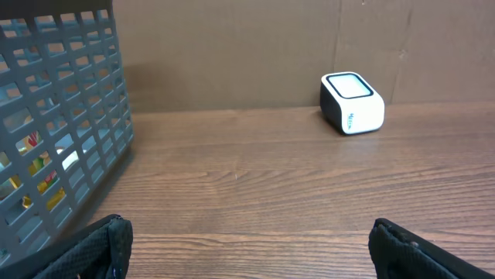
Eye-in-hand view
how far sideways is the grey basket at [66, 111] from the tool tip
(a) left 19 centimetres
(b) right 19 centimetres
=> (a) left 19 centimetres
What's the range from the camera to the grey basket at [66, 111]?
(a) 6 centimetres
(b) 13 centimetres
(c) 26 centimetres
=> (c) 26 centimetres
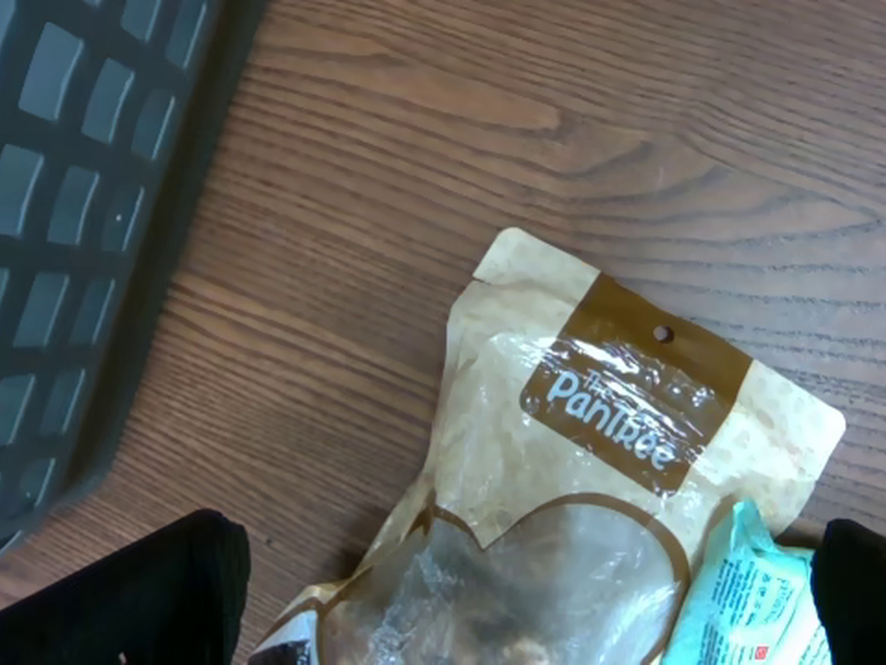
how far sideways is the brown Panitee snack pouch at [619, 425] from the tool tip
(a) right 4 centimetres
(b) left 4 centimetres
=> (a) right 4 centimetres
What's the range from the camera to the brown Panitee snack pouch at [619, 425]?
(a) 34 centimetres
(b) 51 centimetres
(c) 15 centimetres
(d) 22 centimetres
=> (d) 22 centimetres
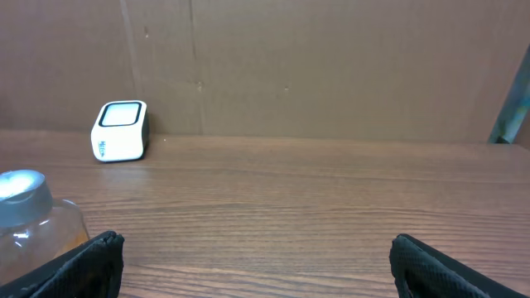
how far sideways is the silver cap at [26, 202] from the tool tip
(a) left 15 centimetres
(b) right 15 centimetres
=> (a) left 15 centimetres
What's the range from the camera to the silver cap at [26, 202]?
(a) 10 centimetres
(b) 17 centimetres
(c) 28 centimetres
(d) 47 centimetres
=> (b) 17 centimetres
